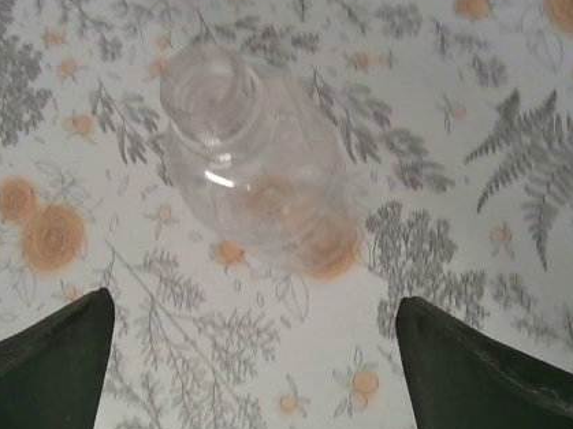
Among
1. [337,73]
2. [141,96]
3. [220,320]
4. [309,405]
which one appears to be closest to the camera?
[309,405]

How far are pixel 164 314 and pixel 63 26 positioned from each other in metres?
0.22

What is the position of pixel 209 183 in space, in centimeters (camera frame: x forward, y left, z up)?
(18.8, 2.7, 1.1)

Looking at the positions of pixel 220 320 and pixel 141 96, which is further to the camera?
pixel 141 96

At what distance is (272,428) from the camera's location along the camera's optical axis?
27.9 cm

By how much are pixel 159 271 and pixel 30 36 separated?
0.680 feet

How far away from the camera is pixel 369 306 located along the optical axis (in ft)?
0.94

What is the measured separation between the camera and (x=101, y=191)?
33.8 centimetres

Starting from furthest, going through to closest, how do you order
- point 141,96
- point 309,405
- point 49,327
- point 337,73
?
point 141,96, point 337,73, point 309,405, point 49,327

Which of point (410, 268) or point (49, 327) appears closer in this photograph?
point (49, 327)

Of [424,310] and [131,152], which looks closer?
[424,310]

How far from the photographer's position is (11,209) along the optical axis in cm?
34.8

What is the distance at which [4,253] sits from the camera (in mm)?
341

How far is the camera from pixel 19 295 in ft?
1.08

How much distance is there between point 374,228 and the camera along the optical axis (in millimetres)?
297

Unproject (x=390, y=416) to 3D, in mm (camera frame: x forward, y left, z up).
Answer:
(270, -52, -102)

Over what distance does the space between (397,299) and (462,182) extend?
0.238 feet

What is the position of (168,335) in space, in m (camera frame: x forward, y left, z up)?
(0.304, 0.068, -0.070)

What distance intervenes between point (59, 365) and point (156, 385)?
20.4 cm

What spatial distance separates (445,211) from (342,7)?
0.14 meters

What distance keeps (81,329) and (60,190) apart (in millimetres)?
250

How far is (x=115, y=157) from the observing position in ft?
1.12

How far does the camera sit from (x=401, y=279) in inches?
11.29
